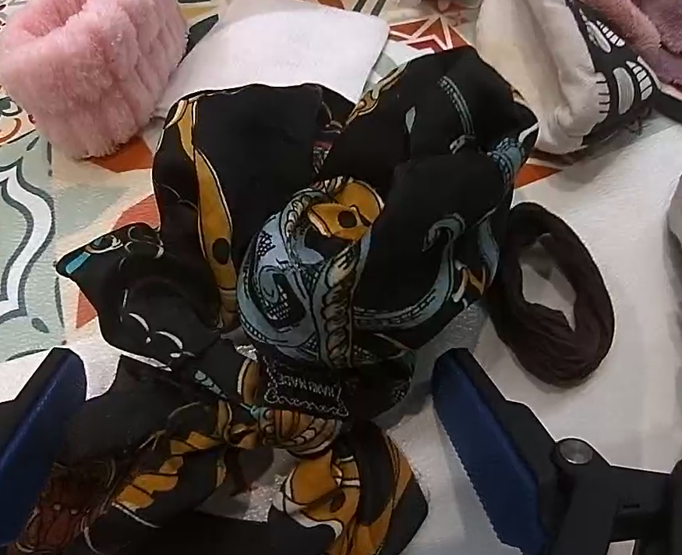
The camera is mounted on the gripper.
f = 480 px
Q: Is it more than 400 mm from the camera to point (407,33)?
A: no
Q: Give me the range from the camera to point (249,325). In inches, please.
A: 4.0 in
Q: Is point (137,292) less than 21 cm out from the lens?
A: yes
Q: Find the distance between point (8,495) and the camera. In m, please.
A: 0.062 m
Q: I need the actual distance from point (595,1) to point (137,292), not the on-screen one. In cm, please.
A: 21.7 cm
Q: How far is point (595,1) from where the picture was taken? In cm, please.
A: 16.9 cm
